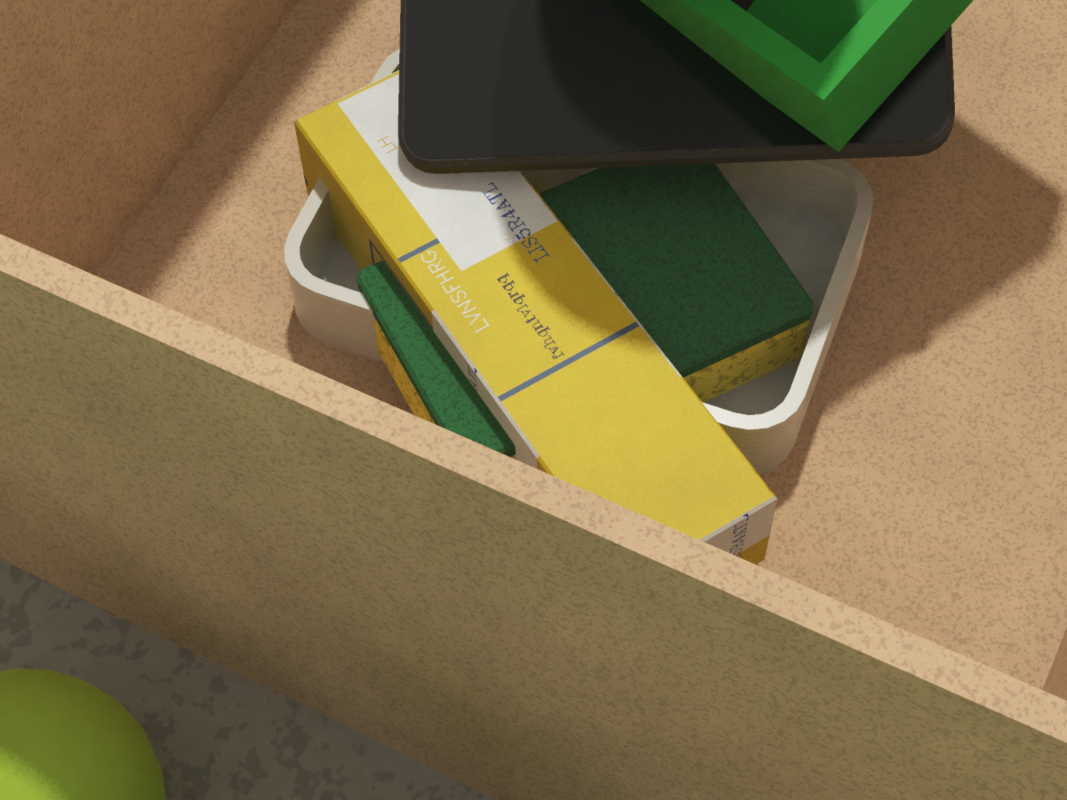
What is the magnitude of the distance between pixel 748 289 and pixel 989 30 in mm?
146

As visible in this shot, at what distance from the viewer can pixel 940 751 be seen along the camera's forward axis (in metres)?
0.33

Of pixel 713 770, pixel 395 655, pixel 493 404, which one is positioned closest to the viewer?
pixel 713 770

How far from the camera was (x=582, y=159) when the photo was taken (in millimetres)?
512

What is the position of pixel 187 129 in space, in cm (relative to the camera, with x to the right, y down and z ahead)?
(-10.3, -8.1, 57.2)

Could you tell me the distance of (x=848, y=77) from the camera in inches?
18.57

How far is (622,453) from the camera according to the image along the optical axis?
47.9 cm

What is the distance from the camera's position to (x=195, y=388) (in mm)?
356

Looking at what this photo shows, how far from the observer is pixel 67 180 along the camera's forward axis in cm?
51.9

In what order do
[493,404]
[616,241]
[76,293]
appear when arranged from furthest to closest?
[616,241], [493,404], [76,293]

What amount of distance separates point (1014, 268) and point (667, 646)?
0.25 metres

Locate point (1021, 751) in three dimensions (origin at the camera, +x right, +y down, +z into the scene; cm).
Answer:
(8.0, 5.8, 31.7)

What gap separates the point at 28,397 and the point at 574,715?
0.13 m

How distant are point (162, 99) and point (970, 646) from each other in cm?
27.1

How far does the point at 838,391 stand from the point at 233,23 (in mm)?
210

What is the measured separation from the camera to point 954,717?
318mm

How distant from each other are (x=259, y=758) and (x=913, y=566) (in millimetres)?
177

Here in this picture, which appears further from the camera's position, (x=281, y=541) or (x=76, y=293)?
(x=281, y=541)

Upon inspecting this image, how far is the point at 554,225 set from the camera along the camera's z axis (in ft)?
1.69

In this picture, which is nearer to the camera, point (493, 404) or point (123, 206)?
point (493, 404)

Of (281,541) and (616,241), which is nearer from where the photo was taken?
(281,541)

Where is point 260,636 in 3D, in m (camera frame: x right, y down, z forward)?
(-0.066, 0.057, 0.461)

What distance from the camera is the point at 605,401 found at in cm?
48.7
